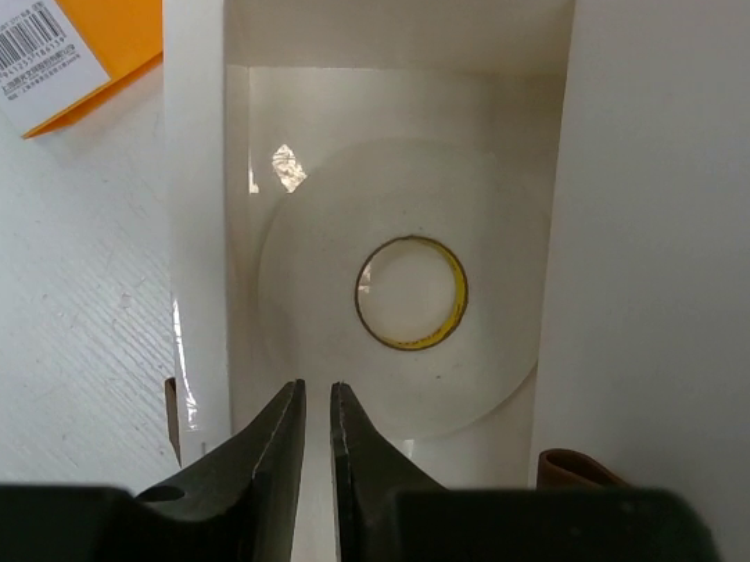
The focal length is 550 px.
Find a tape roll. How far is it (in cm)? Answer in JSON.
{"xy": [411, 292], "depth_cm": 21.5}
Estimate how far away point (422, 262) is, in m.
0.21
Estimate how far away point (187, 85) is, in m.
0.12
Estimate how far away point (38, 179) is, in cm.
19.3
